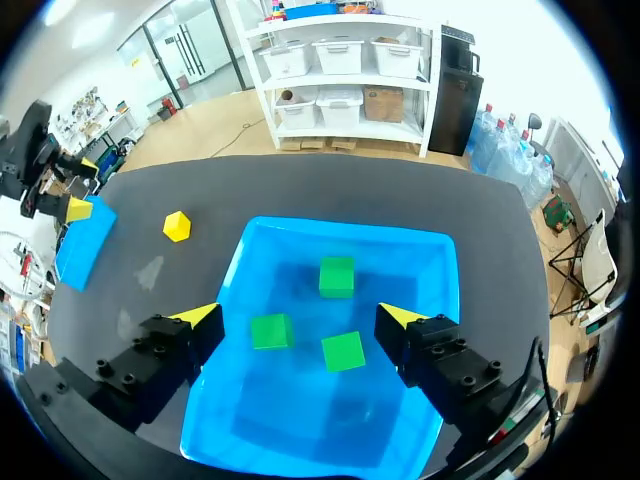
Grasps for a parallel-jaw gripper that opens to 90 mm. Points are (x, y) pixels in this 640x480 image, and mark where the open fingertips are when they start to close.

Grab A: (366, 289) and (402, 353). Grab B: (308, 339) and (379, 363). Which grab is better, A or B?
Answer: B

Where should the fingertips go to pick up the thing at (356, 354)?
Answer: [[315, 357], [372, 345]]

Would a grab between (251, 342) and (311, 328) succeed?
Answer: No

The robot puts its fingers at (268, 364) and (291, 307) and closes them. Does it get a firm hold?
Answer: Yes

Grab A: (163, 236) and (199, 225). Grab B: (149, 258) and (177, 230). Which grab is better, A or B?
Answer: A

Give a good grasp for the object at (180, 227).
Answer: [[175, 249], [186, 211]]

